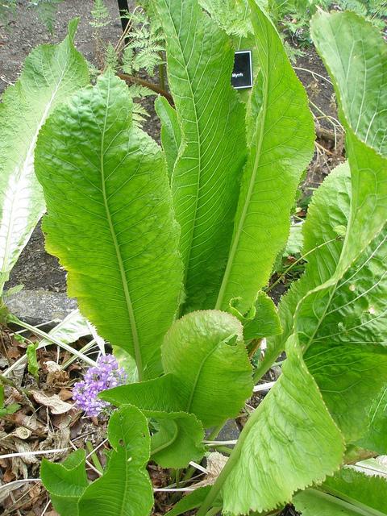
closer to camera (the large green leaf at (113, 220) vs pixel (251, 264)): the large green leaf at (113, 220)
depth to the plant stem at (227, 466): 101.4 cm
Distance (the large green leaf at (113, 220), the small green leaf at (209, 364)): 21.8 cm
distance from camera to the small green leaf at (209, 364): 96.4 cm
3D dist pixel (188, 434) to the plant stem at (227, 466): 7.3 cm
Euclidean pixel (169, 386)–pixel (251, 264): 21.4 cm
